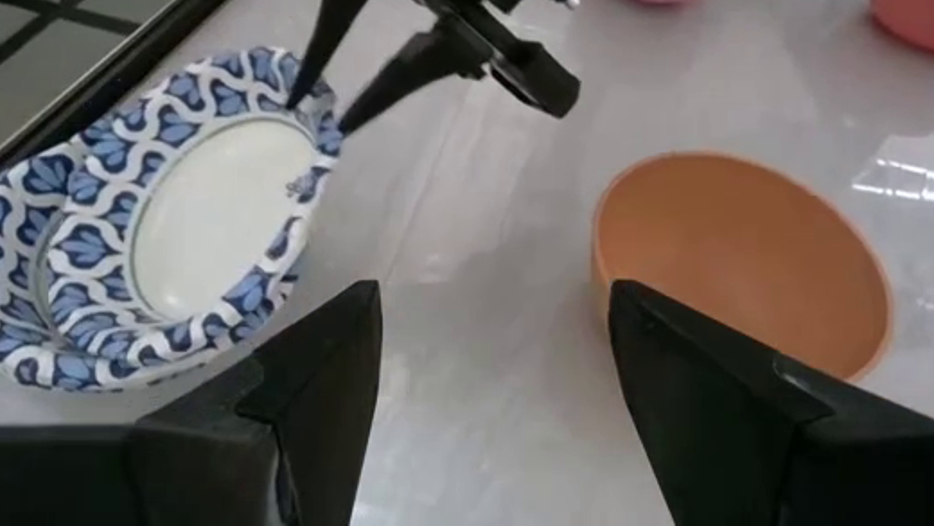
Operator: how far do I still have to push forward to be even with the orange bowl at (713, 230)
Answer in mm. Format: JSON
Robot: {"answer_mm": 251}
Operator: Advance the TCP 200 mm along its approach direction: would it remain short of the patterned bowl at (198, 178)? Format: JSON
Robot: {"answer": true}
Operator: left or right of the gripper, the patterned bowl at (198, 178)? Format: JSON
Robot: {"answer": "left"}
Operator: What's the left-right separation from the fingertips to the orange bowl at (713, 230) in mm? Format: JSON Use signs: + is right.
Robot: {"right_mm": 165}
